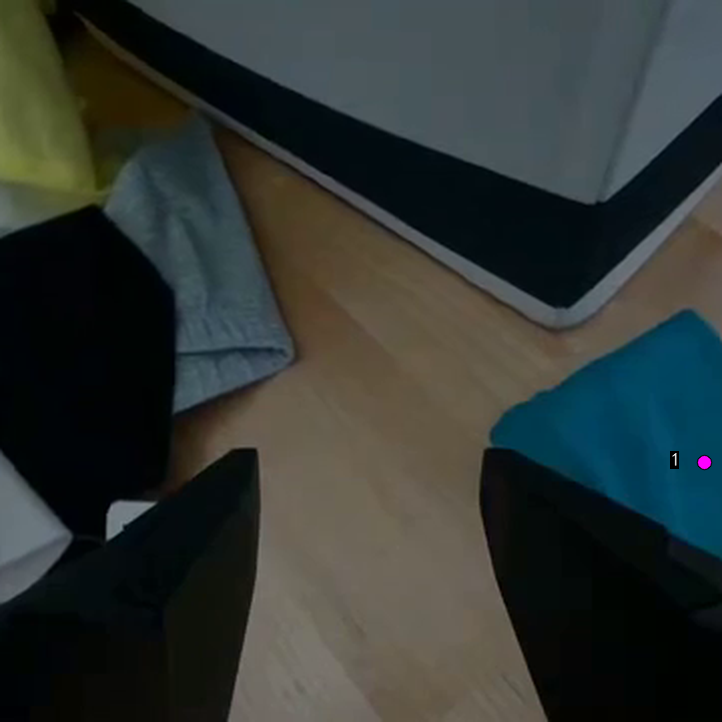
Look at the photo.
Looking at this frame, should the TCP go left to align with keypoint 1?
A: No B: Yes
A
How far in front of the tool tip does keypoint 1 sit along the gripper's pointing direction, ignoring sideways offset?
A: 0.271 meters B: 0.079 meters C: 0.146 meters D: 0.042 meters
B
